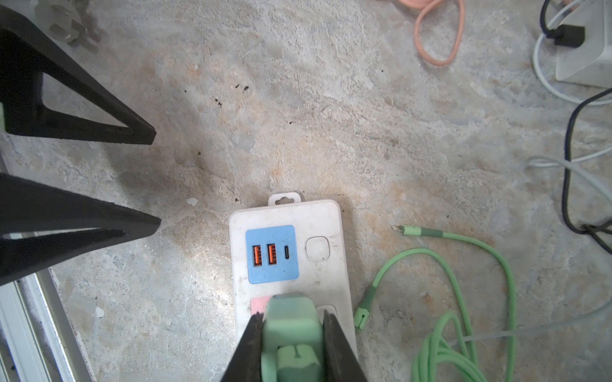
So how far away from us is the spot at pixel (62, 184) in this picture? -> 18.6 cm from the camera.
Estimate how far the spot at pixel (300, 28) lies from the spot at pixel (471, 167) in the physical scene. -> My estimate is 18.8 cm.
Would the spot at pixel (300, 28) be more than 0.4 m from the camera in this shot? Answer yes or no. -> No.
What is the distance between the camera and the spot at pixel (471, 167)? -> 17.8 cm or so.
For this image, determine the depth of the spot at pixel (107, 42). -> The depth is 19.9 cm.
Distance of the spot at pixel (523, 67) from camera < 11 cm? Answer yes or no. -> No.
